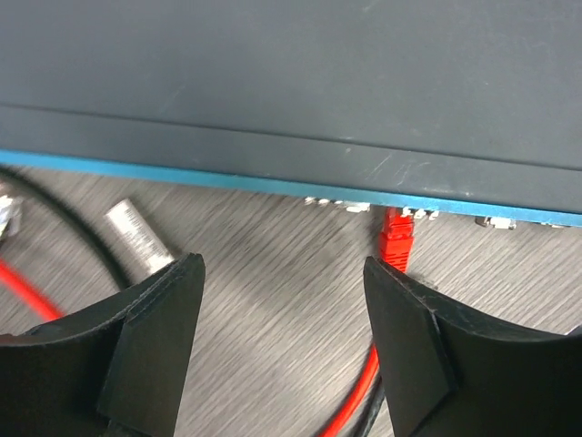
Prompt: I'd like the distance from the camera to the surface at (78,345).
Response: 0.061 meters

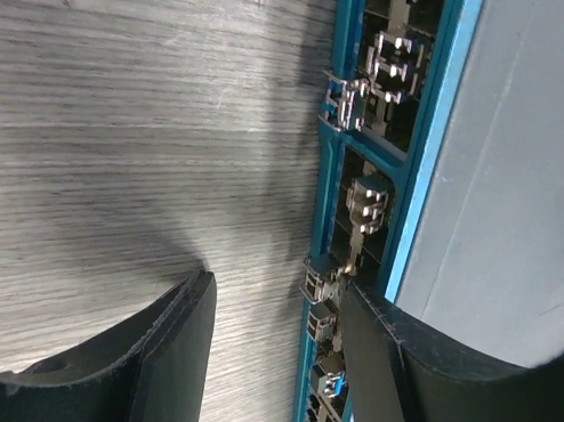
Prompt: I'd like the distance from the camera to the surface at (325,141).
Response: 0.139 meters

